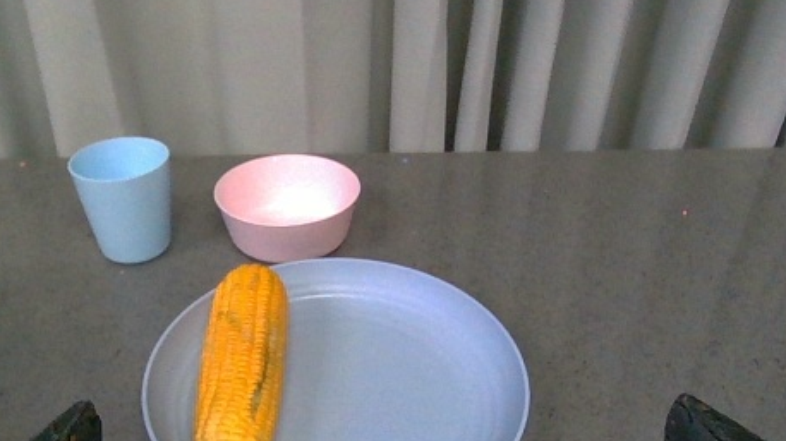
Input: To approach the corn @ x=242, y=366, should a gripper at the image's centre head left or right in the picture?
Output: left
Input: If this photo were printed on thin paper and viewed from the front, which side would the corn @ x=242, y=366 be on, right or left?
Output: left
